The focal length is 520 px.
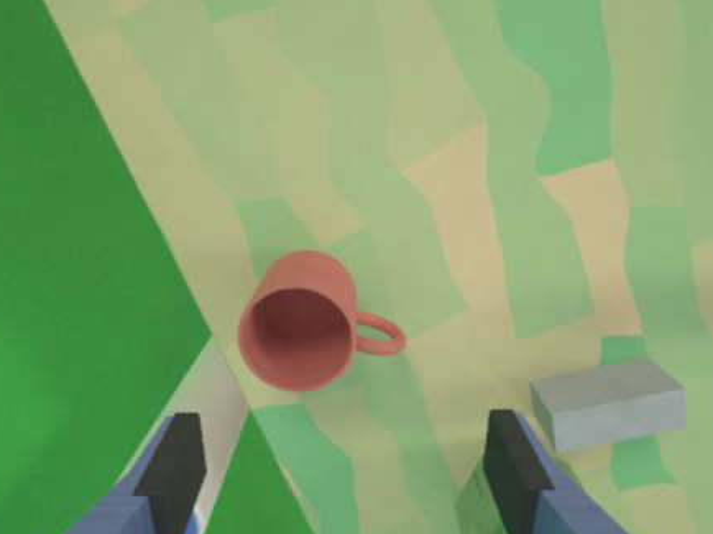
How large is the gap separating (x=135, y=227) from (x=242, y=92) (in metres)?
0.582

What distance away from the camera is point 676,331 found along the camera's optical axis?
1.339ft

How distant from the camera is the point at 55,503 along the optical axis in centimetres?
49.4

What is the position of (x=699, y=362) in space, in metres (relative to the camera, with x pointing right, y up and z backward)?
(0.279, -0.078, -0.416)

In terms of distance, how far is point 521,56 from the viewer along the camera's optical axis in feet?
1.165

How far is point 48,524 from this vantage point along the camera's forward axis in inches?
18.76

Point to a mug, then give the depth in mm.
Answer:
[308, 324], 403 mm

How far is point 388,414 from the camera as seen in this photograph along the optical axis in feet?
1.408

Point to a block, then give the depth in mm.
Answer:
(608, 405), 368 mm

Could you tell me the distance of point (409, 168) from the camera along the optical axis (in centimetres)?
37.4

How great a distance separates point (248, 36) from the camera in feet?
1.155

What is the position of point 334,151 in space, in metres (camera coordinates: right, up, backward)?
(-0.015, 0.079, -0.371)

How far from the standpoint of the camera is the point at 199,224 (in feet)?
1.264
